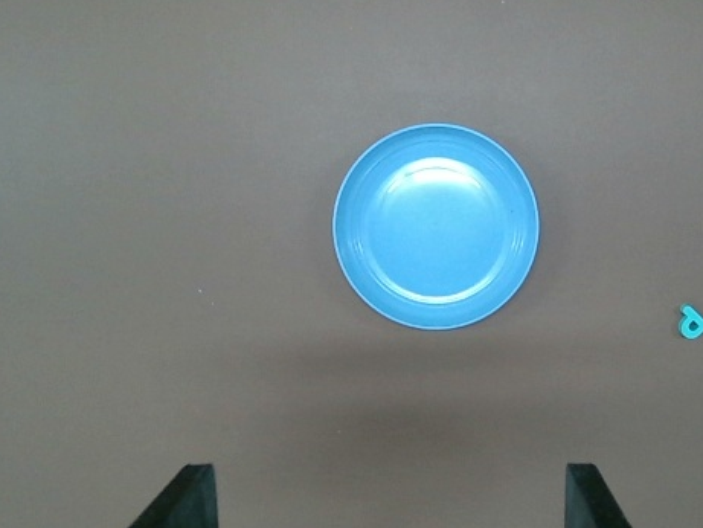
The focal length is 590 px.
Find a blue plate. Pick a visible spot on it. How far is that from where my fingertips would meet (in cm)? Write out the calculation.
Where the fingertips would meet: pixel (393, 477), depth ≈ 16.4 cm
Blue plate: pixel (436, 228), depth ≈ 58.3 cm
Ahead = object depth − fingertip depth = 58.3 − 16.4 = 41.9 cm
Right of the fingertips ≈ 1.7 cm
Down from the fingertips ≈ -8.8 cm
Total distance = √(ahead² + right² + down²) = √(41.9² + 1.7² + (-8.8)²) = 42.8 cm
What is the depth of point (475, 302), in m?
0.58
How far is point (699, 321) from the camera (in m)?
0.59
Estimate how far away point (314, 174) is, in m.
0.59
